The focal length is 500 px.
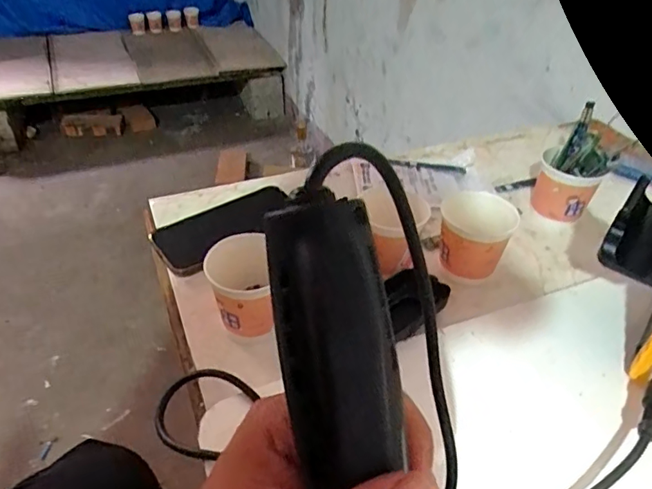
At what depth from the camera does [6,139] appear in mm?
1724

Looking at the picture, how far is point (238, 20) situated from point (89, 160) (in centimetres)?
105.3

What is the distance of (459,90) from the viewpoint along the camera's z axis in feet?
3.79

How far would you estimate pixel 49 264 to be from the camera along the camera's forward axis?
1.45 metres

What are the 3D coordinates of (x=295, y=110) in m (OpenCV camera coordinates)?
(-0.126, -0.561, 2.102)

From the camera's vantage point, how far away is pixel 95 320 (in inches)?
52.29

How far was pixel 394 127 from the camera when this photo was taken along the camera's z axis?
1425 mm

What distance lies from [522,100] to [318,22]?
1.06 meters

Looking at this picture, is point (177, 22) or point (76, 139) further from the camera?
point (177, 22)

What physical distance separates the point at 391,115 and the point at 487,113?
1.405ft

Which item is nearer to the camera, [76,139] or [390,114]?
[390,114]

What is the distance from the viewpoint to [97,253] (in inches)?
59.87

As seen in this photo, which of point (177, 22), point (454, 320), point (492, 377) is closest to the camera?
point (492, 377)

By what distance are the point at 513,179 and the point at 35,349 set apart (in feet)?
3.88

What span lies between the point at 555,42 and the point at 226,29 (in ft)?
6.45

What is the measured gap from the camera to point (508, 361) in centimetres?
41.2

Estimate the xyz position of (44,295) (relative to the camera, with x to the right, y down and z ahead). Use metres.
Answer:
(-0.774, 0.139, 1.380)

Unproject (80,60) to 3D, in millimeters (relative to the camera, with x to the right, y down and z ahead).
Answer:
(-1033, -777, 2118)

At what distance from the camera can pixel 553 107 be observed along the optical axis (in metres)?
0.91

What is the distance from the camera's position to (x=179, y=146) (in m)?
2.15

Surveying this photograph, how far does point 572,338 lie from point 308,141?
1522mm

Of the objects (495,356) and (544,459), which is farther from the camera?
(495,356)

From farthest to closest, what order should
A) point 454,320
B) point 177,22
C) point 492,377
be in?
point 177,22, point 454,320, point 492,377
